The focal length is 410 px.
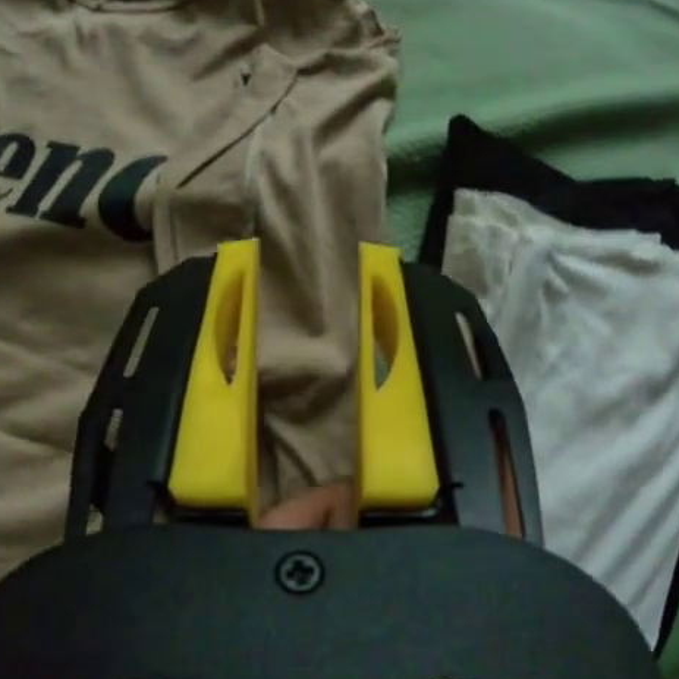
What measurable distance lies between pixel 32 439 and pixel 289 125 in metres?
0.254

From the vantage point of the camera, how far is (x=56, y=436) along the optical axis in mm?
209

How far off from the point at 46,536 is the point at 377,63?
0.370m

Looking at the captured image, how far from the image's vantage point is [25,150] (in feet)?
0.698

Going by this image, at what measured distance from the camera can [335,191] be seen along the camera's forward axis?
0.220m

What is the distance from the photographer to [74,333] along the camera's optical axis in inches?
8.39

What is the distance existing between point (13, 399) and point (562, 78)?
1.641 ft

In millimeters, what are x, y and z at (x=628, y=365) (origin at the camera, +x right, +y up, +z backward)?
(178, -23, -221)

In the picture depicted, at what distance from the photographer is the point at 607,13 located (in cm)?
35.2

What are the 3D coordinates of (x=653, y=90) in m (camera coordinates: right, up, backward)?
(0.324, 0.231, -0.292)

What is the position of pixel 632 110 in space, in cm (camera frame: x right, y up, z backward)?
(27.8, 19.6, -28.5)

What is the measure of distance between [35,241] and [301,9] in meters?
0.256

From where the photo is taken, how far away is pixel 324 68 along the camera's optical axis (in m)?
0.253

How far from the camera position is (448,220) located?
211mm

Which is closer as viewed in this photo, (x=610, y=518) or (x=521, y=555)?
(x=521, y=555)

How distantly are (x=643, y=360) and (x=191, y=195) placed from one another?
0.293 metres

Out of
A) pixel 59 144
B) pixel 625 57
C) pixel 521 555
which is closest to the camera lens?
pixel 521 555

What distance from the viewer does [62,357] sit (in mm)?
212

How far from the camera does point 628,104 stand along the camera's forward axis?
28.2 cm

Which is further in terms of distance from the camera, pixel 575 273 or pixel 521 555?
pixel 575 273

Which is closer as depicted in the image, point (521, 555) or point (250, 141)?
point (521, 555)

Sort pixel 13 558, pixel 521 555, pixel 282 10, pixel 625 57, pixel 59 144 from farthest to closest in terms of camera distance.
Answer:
pixel 625 57 → pixel 282 10 → pixel 59 144 → pixel 13 558 → pixel 521 555

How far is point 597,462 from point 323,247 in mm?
203
